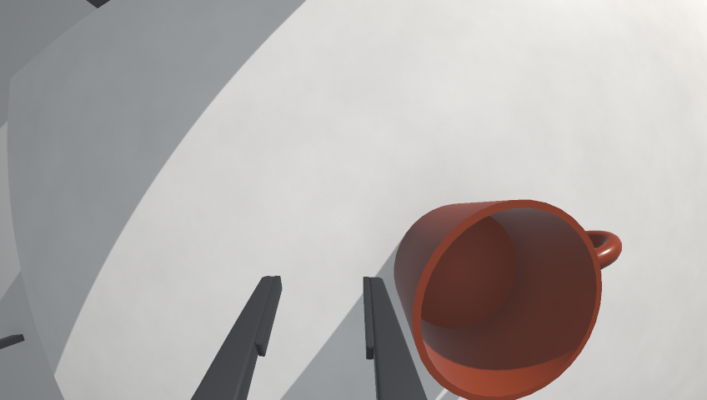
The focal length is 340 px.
How far away from the viewer does the mug seen at (500, 293) sit? No need to be exact.
188 millimetres
The spot at (555, 58) is how far from the camera? No need to be exact.
194 millimetres
the depth at the spot at (46, 322)? No need to be exact.
207 millimetres
which of the spot at (330, 322) and the spot at (530, 250) does the camera see from farther away
the spot at (330, 322)
